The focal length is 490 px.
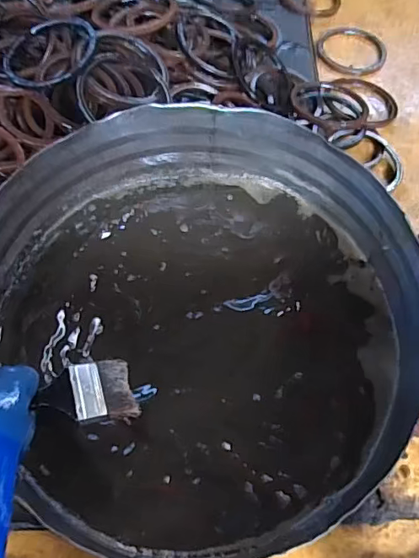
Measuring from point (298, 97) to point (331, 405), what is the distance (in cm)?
84.4

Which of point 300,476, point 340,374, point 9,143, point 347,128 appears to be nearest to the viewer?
point 300,476

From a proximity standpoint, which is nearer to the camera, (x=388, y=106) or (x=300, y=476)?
(x=300, y=476)

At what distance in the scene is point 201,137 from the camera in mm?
758

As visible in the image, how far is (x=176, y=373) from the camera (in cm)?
65.5

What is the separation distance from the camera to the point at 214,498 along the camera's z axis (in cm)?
57.8

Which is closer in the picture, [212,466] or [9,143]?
[212,466]

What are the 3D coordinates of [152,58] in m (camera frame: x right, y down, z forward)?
(-0.127, -0.486, 1.094)

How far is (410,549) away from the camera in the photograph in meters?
0.79

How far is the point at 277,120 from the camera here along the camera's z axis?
706 millimetres

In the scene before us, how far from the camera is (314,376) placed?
25.56 inches

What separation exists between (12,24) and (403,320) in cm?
110.7

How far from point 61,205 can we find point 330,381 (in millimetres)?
467

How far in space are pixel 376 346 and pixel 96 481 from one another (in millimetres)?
402

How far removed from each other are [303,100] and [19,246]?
817 millimetres

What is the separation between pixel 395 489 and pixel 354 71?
3.568 feet

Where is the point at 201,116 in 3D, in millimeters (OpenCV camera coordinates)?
(-11, -237, 723)

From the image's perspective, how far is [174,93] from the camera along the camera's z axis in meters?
1.05

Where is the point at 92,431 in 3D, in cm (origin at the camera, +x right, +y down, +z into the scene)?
(-14.5, 18.9, 60.3)

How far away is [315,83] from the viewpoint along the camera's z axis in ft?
4.17

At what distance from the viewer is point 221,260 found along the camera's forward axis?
73.9cm

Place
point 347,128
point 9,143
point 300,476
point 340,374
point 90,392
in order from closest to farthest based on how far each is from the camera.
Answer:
point 90,392
point 300,476
point 340,374
point 9,143
point 347,128

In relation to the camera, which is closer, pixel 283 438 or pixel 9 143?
pixel 283 438
